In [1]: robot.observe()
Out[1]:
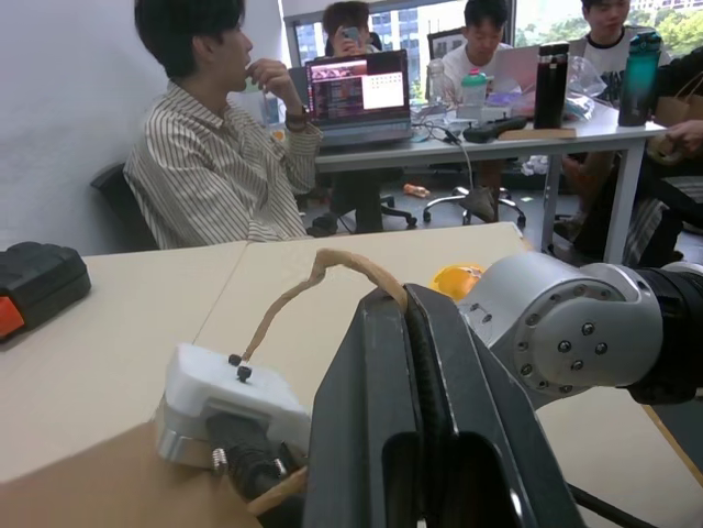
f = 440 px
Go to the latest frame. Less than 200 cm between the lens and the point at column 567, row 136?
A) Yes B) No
A)
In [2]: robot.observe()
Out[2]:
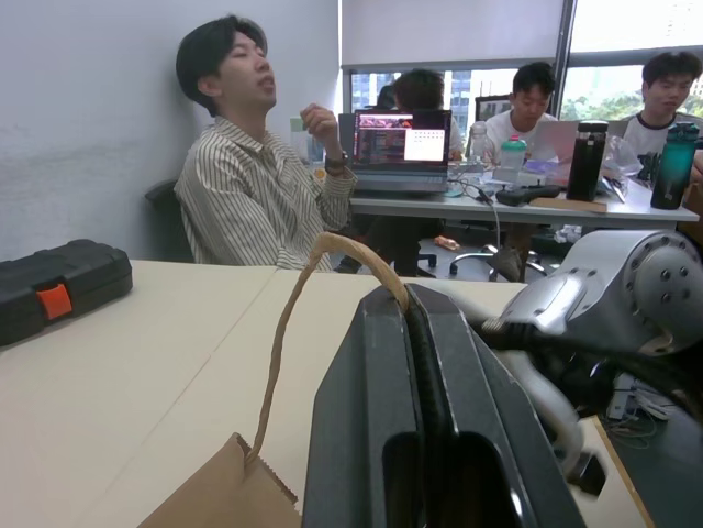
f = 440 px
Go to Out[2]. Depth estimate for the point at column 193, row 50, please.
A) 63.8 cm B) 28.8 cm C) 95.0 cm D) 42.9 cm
C)
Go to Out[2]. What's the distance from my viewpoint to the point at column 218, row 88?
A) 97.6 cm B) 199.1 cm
A)
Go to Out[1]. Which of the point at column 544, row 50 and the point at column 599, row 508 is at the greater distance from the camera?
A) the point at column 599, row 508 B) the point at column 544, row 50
B)
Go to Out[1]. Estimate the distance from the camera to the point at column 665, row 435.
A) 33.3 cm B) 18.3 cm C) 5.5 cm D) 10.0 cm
A)
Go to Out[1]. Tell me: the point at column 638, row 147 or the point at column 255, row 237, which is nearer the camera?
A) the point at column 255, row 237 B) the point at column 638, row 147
A)
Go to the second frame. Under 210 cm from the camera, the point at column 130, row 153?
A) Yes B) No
A)
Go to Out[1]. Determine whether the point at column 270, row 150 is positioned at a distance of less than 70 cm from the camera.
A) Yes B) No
B)
